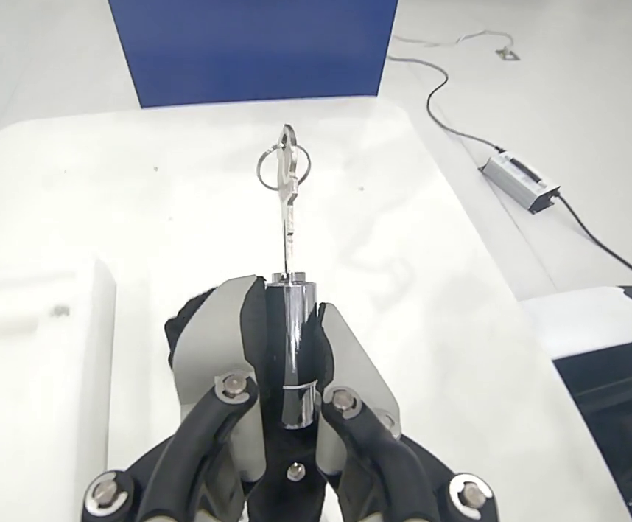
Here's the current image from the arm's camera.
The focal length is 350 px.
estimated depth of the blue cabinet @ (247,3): 51.9 centimeters
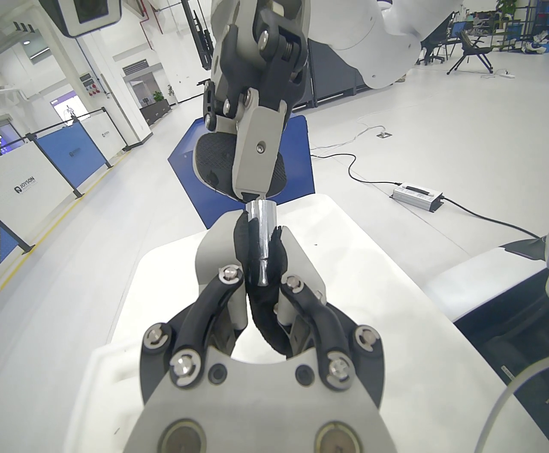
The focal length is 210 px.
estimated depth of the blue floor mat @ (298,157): 62.1 centimeters
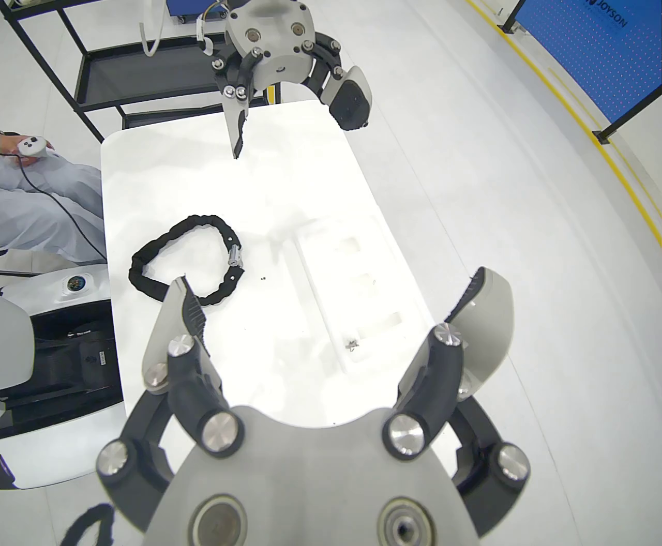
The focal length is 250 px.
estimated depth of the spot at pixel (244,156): 59.5 centimeters
